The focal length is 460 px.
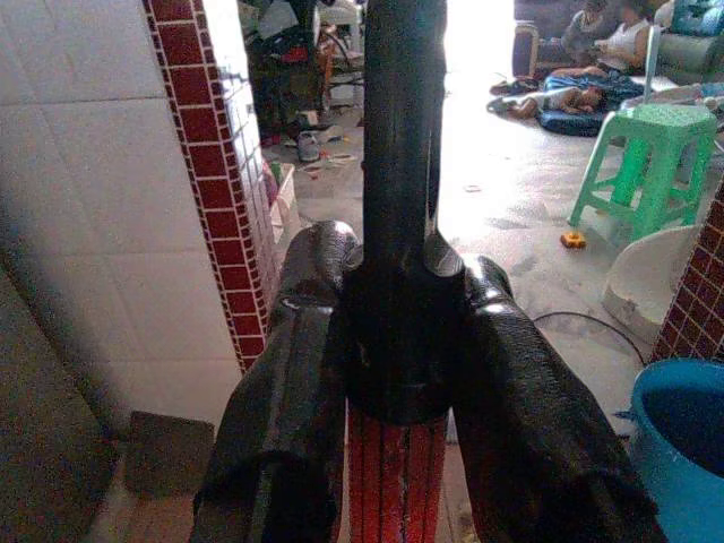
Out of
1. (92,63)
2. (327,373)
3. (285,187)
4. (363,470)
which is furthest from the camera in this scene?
(285,187)

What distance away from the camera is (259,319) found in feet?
2.613

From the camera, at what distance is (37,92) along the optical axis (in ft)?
1.991

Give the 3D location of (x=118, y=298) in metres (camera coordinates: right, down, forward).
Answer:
(-0.429, 0.048, 0.802)

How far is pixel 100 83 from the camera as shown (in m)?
0.599

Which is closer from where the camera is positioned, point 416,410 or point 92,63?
point 416,410

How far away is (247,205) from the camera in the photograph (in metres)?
0.698

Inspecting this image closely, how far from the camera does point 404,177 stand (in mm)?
68

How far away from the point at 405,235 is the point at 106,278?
83.7 centimetres

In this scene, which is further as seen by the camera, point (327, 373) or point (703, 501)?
point (703, 501)

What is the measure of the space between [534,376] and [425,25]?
0.050m

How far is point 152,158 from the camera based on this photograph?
65.7 cm

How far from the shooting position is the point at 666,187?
1.413 metres

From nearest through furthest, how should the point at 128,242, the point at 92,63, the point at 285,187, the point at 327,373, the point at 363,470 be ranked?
the point at 327,373 < the point at 363,470 < the point at 92,63 < the point at 128,242 < the point at 285,187

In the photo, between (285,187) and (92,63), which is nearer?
(92,63)

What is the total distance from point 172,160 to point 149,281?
0.232 metres

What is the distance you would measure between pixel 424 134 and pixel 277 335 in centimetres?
3.8

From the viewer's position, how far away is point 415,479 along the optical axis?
0.309ft

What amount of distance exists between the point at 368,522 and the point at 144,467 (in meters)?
0.967

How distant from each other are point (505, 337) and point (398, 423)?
2.7cm

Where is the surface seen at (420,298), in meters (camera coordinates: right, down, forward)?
(0.009, 0.004, 0.072)

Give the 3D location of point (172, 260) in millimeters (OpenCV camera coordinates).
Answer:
(-314, -16, 753)

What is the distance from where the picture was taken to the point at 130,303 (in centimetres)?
80.9
